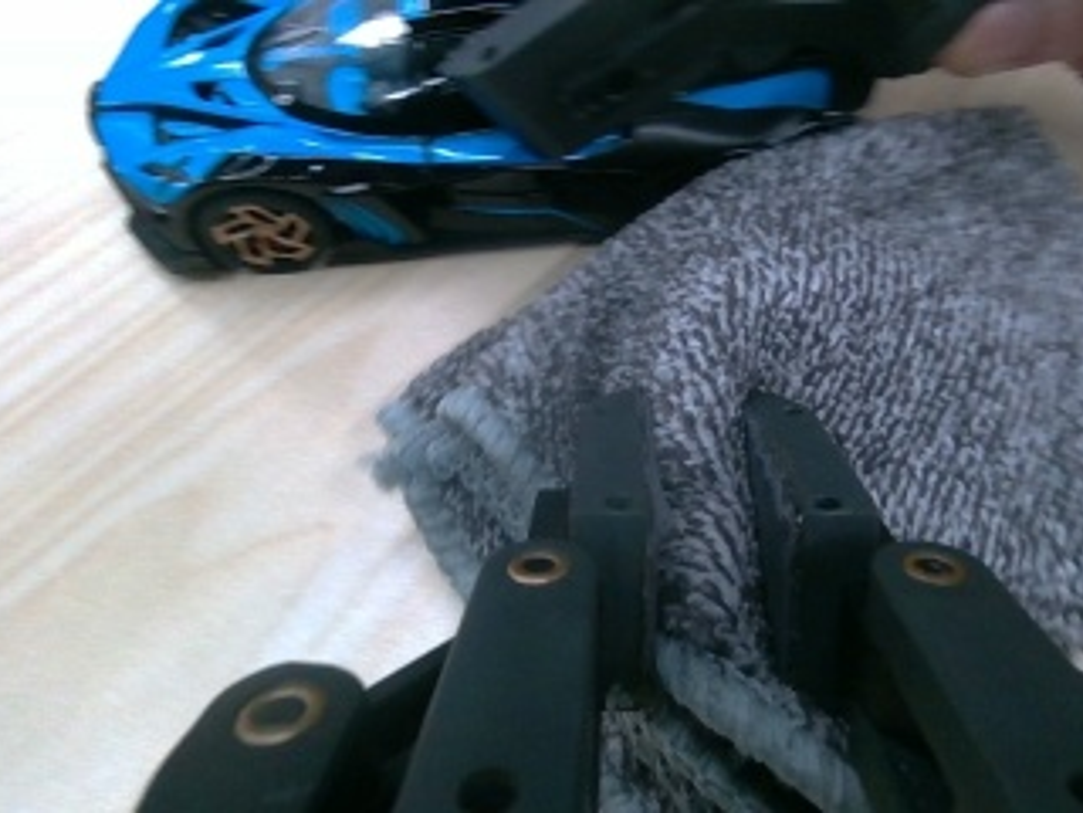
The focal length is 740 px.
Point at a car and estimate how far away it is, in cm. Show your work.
Pixel: (302, 154)
Edges: (96, 138), (800, 138)
Span in pixels = 800 − 96 = 704 px
True span ≈ 13.0 cm
Depth = focal length × true span ÷ span in pixels = 740 × 13.0 ÷ 704 = 13.7 cm
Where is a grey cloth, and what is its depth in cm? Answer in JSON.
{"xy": [885, 276], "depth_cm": 10.8}
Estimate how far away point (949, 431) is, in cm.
10.0
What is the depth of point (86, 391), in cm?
13.1
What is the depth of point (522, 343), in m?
0.102
